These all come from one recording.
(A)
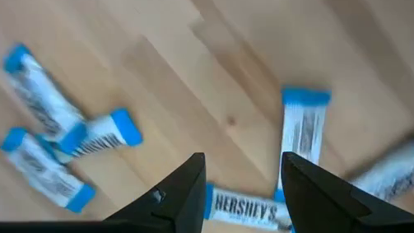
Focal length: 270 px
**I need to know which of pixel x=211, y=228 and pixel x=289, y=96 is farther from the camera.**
Pixel x=211, y=228

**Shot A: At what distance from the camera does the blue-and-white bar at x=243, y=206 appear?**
About 21.6 cm

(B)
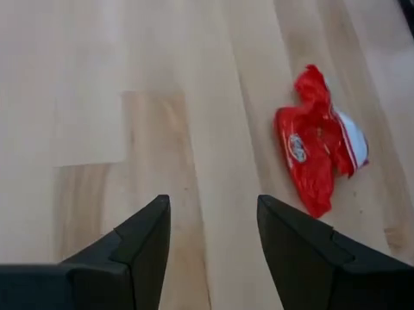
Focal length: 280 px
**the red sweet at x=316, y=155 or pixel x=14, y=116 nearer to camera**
Pixel x=14, y=116

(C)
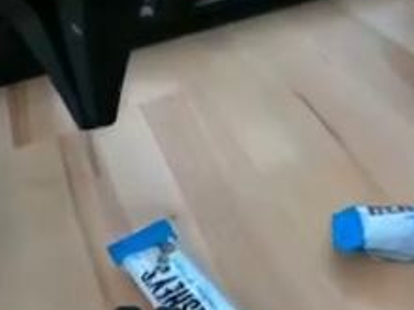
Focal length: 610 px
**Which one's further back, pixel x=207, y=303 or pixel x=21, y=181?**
Pixel x=21, y=181

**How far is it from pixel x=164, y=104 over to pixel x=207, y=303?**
About 18.6 cm

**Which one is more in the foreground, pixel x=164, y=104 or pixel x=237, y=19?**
Pixel x=164, y=104

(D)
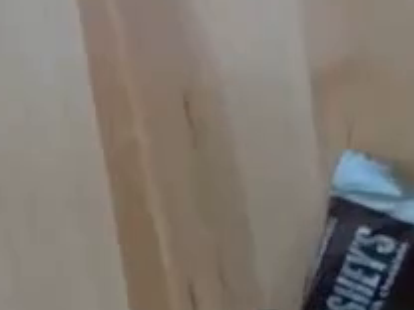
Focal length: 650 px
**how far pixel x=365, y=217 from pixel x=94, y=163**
About 5.8 cm

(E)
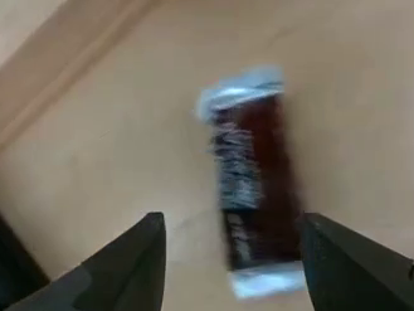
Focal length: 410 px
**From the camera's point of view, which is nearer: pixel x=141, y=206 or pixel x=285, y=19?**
Pixel x=285, y=19

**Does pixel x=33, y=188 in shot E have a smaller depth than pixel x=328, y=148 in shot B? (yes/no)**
Yes

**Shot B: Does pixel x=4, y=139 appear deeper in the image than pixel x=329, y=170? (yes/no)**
No

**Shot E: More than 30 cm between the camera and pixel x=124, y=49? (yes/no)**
No

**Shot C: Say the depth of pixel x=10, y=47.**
About 45.4 cm

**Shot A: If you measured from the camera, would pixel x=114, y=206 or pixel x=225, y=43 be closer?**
Pixel x=225, y=43

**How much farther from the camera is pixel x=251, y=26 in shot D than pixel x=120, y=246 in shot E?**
5.8 cm

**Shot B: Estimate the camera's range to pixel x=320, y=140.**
About 19.2 cm

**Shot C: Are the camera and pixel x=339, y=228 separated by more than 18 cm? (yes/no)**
Yes

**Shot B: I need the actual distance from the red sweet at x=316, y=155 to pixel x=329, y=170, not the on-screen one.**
About 1.4 cm

